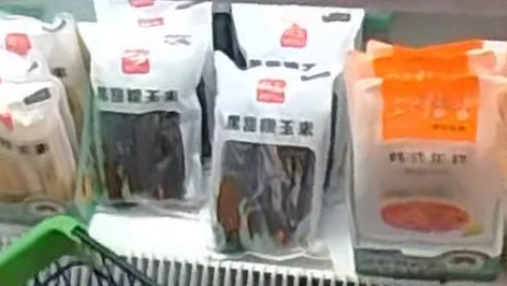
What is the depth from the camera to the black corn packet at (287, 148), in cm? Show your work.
Opposite edges: (290, 6), (273, 260)
Actual size across the line of sight ≈ 31.2 cm
Size in the image = sqrt((290 - 273)^2 + (260 - 6)^2) = 255 px
Focal length ≈ 820 px
Distance from the camera = focal length * actual size / size in the image = 820 * 31.2 / 255 = 100.3 cm
